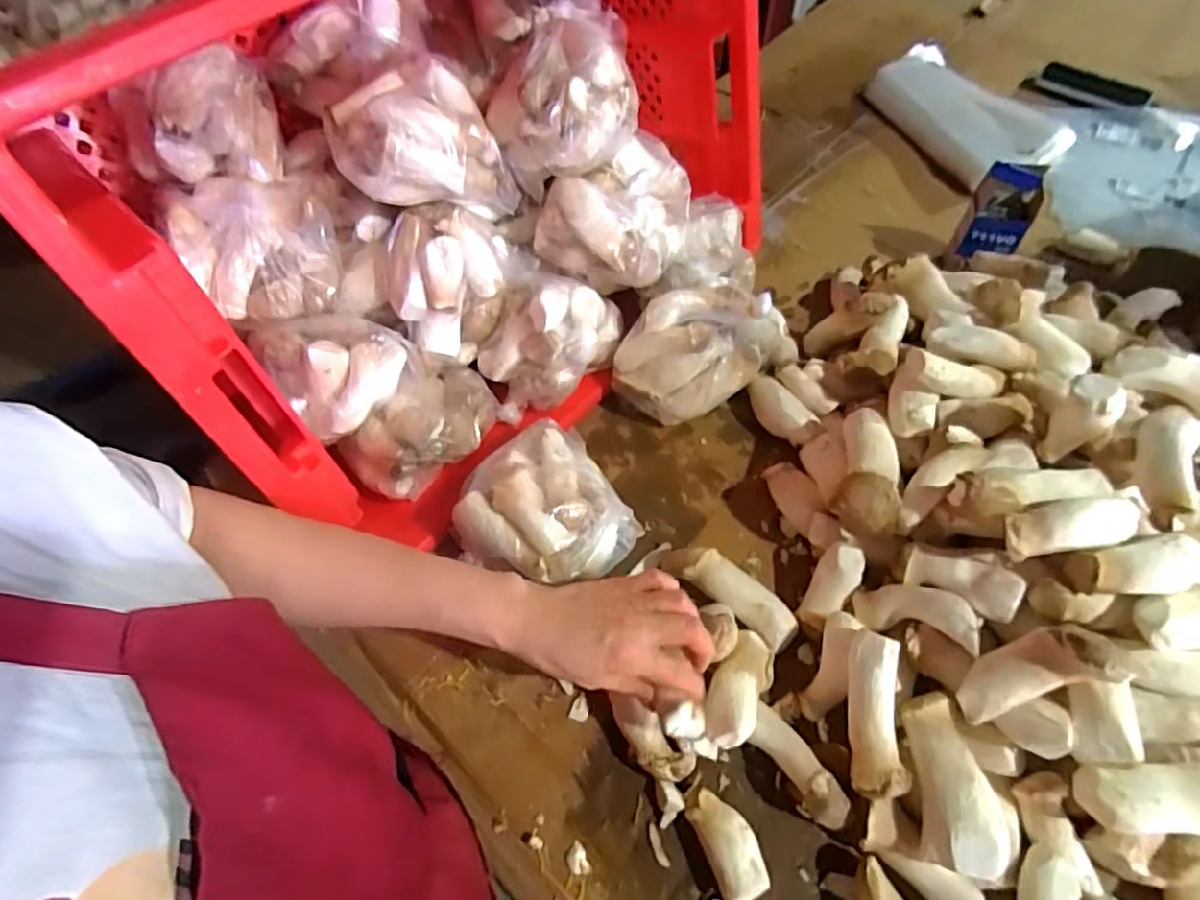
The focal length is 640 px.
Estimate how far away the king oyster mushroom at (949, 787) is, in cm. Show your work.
Endpoints: (944, 694), (971, 879)
True size ≈ 12.8 cm
Size in pixels = √((971 − 944)² + (879 − 694)²) = 187 px
Depth = focal length × true size / size in pixels = 640 × 12.8 / 187 = 43.8 cm
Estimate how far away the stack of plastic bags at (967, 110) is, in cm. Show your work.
Endpoints: (884, 64), (1051, 165)
True size ≈ 29.5 cm
Size in pixels = √((1051 − 884)² + (165 − 64)²) = 195 px
Depth = focal length × true size / size in pixels = 640 × 29.5 / 195 = 96.8 cm
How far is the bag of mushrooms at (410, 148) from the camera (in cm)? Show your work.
Endpoints: (411, 59), (495, 220)
True size ≈ 16.8 cm
Size in pixels = √((495 − 411)² + (220 − 59)²) = 182 px
Depth = focal length × true size / size in pixels = 640 × 16.8 / 182 = 59.1 cm
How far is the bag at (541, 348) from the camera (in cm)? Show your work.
Endpoints: (502, 417), (621, 313)
True size ≈ 16.1 cm
Size in pixels = √((621 − 502)² + (417 − 313)²) = 158 px
Depth = focal length × true size / size in pixels = 640 × 16.1 / 158 = 65.2 cm
